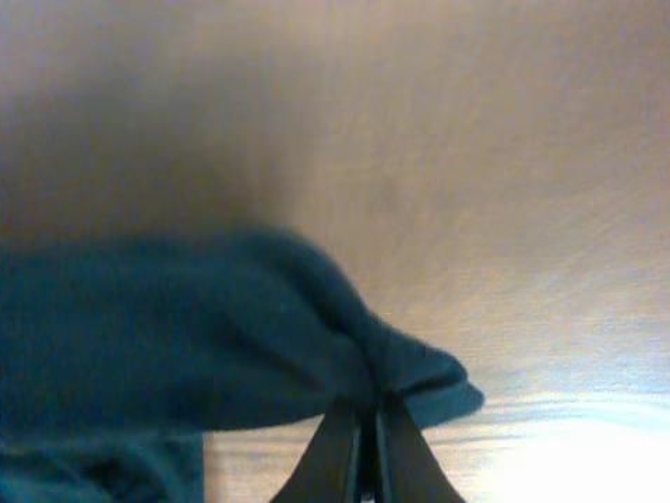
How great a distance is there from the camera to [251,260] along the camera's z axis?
0.307 meters

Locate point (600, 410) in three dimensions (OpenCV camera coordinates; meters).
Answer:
(0.156, 0.093, 0.254)

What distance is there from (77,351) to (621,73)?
1.328 ft

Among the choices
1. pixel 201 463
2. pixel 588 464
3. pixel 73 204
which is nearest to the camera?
pixel 588 464

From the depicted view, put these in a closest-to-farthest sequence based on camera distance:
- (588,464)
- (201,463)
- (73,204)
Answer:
1. (588,464)
2. (201,463)
3. (73,204)

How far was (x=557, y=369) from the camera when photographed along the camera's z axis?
262 millimetres

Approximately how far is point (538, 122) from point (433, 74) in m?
0.075

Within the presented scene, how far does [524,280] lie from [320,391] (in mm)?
145

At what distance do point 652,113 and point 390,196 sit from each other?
0.561ft

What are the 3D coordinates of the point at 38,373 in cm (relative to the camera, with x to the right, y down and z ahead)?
(-20.4, 8.5, 32.5)

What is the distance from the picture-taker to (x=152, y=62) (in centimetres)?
34.2

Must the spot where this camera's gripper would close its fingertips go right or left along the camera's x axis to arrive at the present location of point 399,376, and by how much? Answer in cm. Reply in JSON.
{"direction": "right", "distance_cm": 3.4}

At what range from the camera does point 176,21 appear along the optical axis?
13.45 inches

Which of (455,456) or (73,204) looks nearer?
(455,456)

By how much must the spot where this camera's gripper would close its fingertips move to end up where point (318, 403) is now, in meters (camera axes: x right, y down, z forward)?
(-0.016, 0.061, 0.191)

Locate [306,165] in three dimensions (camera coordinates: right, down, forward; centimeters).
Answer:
(-1.9, -5.8, 30.8)

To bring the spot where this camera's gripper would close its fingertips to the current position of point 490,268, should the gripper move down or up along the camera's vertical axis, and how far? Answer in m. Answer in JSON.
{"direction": "up", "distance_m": 0.024}

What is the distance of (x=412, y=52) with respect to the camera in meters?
0.302

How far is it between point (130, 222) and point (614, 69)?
0.341m

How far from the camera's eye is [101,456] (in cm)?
30.7

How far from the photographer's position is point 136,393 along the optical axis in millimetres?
309

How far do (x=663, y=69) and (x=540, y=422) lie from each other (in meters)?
0.232

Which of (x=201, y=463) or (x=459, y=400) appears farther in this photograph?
(x=201, y=463)

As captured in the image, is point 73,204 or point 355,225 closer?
point 355,225

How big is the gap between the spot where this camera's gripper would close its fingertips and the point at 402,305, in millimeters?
193

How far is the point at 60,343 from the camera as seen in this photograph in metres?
0.326

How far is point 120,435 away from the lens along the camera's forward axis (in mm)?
306
